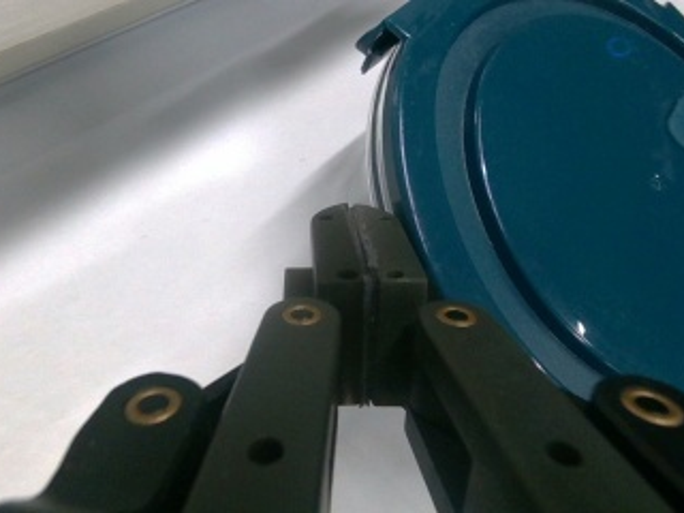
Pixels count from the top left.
Operator: Which of the two, pixel (58, 415) or pixel (477, 259), is further from the camera?
Robot: Pixel (58, 415).
Operator: please estimate depth for the lid at pixel (595, 193)
Robot: 0.106 metres.
Operator: Please determine how far apart the lid at pixel (595, 193) and pixel (518, 28) are.
Robot: 0.047 metres.
Operator: Depth reading at pixel (353, 338)?
Robot: 0.083 metres.
Operator: Find the depth of pixel (80, 167).
Robot: 0.139 metres.
